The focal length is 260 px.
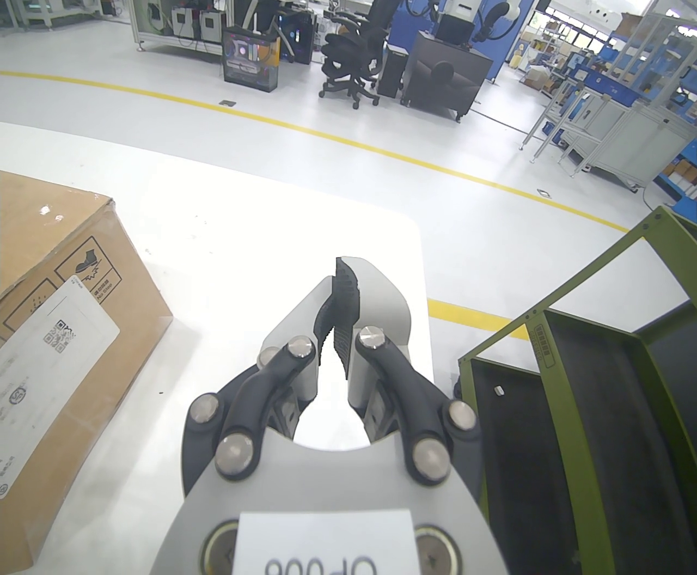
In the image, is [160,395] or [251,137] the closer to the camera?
[160,395]

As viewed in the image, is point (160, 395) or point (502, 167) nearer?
point (160, 395)

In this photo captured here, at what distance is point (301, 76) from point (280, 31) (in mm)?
576

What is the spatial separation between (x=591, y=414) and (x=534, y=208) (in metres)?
2.01

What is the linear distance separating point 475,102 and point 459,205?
283.9 cm

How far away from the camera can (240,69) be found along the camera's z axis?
232.5 centimetres

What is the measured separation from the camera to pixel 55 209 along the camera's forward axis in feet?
0.55

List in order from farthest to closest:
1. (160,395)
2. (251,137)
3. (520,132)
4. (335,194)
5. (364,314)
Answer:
(520,132) → (251,137) → (335,194) → (160,395) → (364,314)

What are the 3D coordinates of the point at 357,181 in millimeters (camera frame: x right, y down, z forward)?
(140, -648, 1710)

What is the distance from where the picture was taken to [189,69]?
2.41 meters

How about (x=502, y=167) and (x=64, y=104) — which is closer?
(x=64, y=104)

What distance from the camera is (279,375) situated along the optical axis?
78 millimetres

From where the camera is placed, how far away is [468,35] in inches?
93.96

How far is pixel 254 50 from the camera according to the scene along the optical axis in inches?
87.92

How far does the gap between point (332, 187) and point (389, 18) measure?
76.11 inches

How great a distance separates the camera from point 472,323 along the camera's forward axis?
115.9 centimetres

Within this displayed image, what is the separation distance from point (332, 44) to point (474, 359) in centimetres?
303.5

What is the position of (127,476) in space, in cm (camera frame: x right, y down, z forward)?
(-17.3, 16.5, 20.7)

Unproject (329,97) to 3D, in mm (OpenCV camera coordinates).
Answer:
(-58, -1832, 2564)

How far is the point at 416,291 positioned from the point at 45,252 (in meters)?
0.38

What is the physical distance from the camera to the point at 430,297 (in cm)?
121.0

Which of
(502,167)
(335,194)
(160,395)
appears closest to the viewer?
(160,395)

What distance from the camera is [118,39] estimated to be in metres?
2.73
